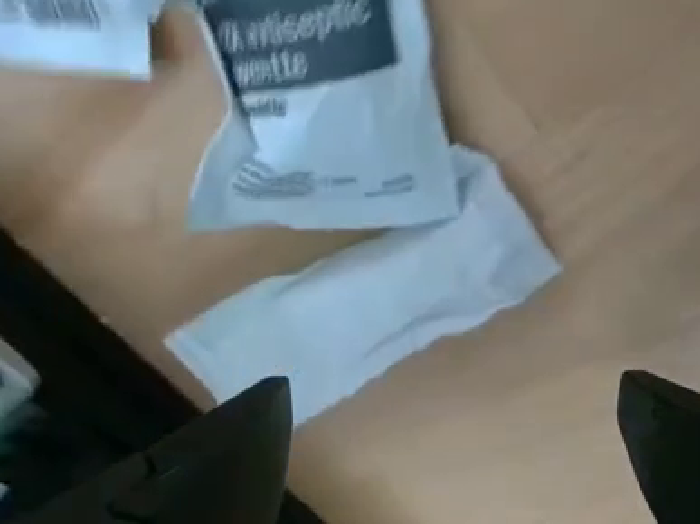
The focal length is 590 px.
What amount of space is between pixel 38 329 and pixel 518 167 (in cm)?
11.6

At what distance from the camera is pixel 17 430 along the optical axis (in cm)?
13.8

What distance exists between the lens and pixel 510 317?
113 millimetres

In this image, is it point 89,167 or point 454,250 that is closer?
point 454,250

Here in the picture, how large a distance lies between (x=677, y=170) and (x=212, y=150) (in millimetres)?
76

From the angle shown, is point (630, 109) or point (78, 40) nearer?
point (630, 109)

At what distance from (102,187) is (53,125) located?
0.01m

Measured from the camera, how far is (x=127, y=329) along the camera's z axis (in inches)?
6.11

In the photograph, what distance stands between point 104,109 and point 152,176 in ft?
0.05

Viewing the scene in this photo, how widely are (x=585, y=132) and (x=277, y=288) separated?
0.225ft

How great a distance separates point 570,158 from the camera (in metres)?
0.09

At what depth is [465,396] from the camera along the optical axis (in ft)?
0.42

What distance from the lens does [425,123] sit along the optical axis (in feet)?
0.31

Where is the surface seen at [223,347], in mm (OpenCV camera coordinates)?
(-29, 20, 138)

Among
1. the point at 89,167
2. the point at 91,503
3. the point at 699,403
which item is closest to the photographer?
the point at 91,503

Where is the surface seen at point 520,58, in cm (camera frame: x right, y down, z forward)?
(2.6, -3.1, 8.8)

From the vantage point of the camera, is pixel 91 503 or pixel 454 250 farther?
pixel 454 250

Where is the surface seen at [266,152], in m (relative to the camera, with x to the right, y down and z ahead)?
(-0.013, -0.018, 0.097)

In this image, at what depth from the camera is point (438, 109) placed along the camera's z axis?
0.09 meters

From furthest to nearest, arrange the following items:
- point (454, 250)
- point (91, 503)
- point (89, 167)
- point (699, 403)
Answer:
point (89, 167) → point (454, 250) → point (699, 403) → point (91, 503)

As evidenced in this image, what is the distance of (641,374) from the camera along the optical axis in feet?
0.32

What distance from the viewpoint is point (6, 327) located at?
0.452 feet

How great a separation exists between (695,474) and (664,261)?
0.04m
